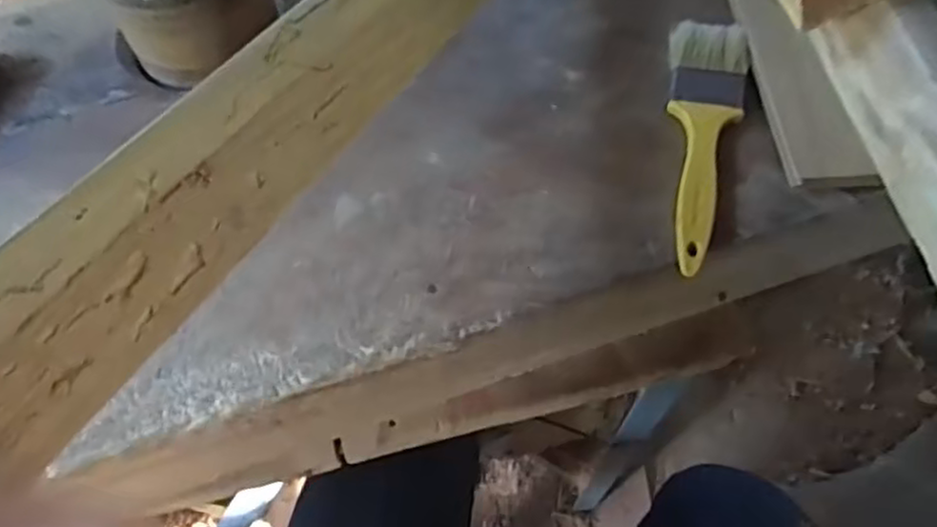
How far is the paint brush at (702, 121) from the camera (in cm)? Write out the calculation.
Opposite edges: (699, 22), (694, 276)
True size across the line of sight ≈ 15.4 cm
Size in pixels = sqrt((699 - 694)^2 + (276 - 22)^2) = 254 px
Focal length ≈ 710 px
Depth = focal length * true size / size in pixels = 710 * 15.4 / 254 = 43.0 cm
